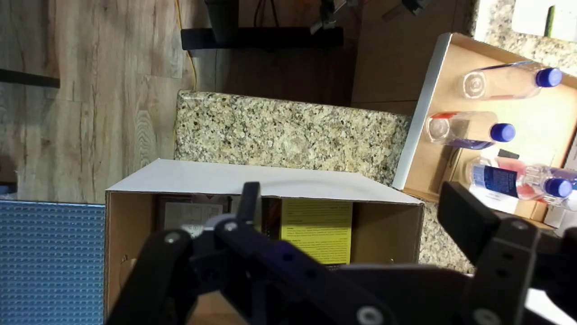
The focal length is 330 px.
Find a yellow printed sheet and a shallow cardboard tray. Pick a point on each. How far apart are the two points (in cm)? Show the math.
Yellow printed sheet: pixel (318, 230), depth: about 64.7 cm
Shallow cardboard tray: pixel (419, 117), depth: about 66.7 cm
Gap in the image plane: about 30.3 cm
Depth gap = 66.7 - 64.7 = 2.0 cm
Total distance = sqrt(gap in the image plane^2 + depth gap^2) = sqrt(30.3^2 + 2.0^2) = 30.4 cm
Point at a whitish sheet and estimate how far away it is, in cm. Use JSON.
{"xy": [189, 216], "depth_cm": 60.6}
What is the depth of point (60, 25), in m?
1.292
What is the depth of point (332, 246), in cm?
65.8
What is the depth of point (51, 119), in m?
1.331
